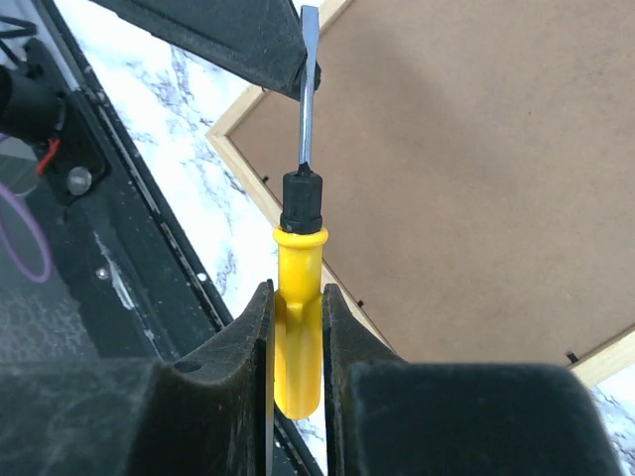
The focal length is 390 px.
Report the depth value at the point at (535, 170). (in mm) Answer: The depth is 261 millimeters.
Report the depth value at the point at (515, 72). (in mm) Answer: The depth is 266 millimeters.
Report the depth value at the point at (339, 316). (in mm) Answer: The depth is 106 millimeters.
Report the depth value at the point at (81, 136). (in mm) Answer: The depth is 404 millimeters.
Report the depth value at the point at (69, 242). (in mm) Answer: The depth is 404 millimeters.
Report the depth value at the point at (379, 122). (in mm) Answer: The depth is 301 millimeters.
